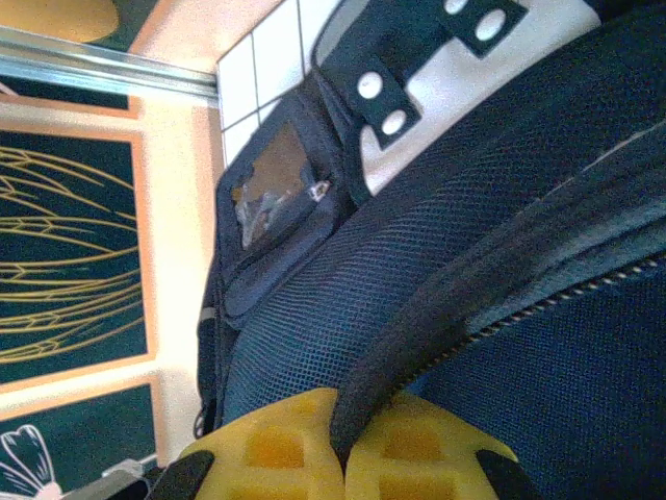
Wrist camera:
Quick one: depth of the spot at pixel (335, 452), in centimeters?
6.3 cm

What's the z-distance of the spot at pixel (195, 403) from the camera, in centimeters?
63.4 cm

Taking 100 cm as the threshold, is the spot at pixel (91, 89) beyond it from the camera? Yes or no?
No

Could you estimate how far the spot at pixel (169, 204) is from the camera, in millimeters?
616 mm

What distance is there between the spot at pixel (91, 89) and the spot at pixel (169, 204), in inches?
7.2 in

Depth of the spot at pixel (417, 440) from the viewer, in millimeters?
70 mm

